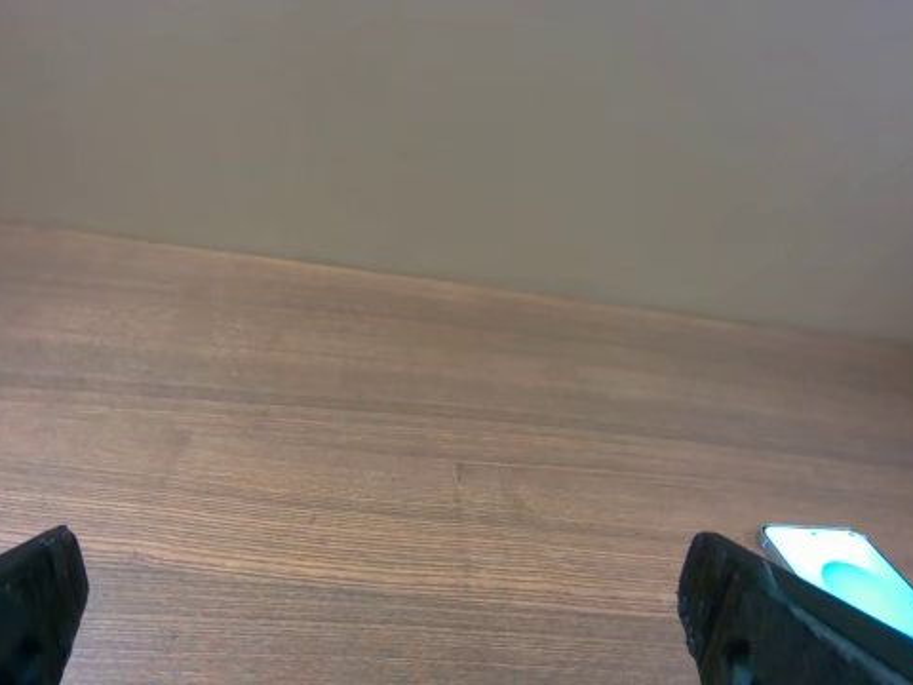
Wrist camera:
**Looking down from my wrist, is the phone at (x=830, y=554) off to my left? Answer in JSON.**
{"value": false}

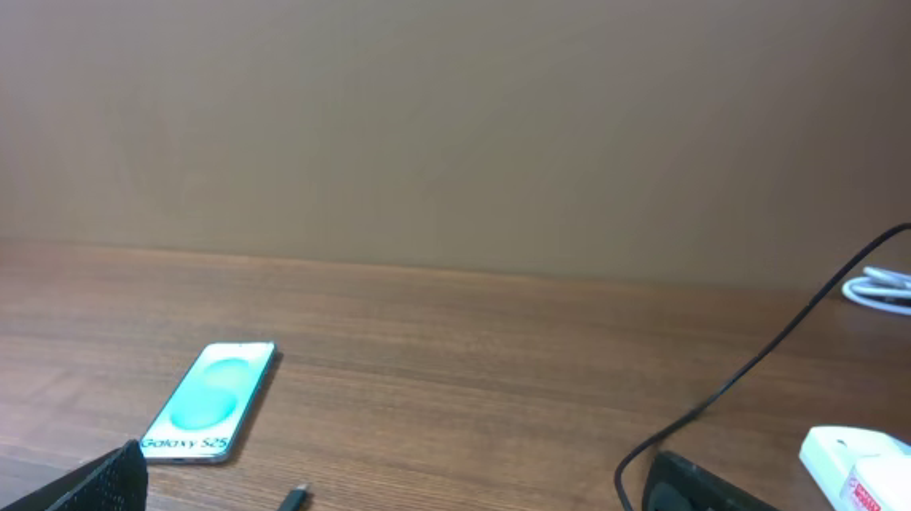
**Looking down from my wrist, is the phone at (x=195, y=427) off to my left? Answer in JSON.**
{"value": true}

